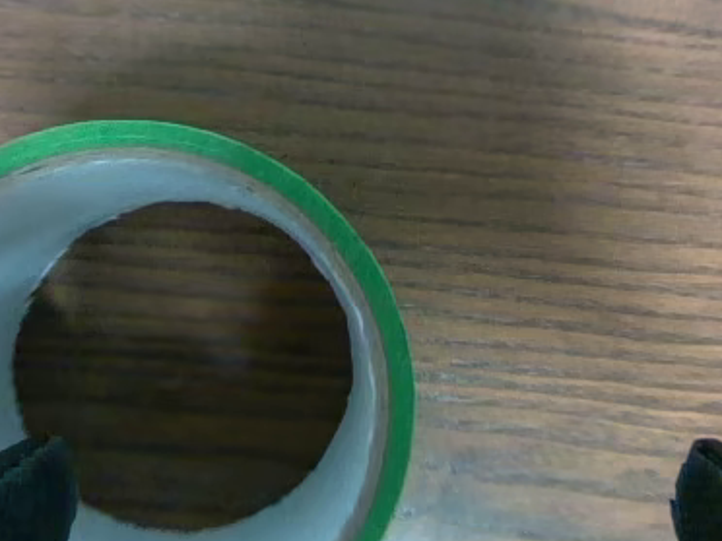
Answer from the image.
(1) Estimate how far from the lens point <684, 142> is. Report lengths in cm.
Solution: Depth: 16 cm.
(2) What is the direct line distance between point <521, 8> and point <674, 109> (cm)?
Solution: roughly 5 cm
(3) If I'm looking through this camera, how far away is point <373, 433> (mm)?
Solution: About 105 mm from the camera.
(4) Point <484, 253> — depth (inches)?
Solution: That's 6 in.
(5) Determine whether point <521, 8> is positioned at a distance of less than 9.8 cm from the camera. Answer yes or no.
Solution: No
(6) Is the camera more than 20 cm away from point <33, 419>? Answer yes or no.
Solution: No
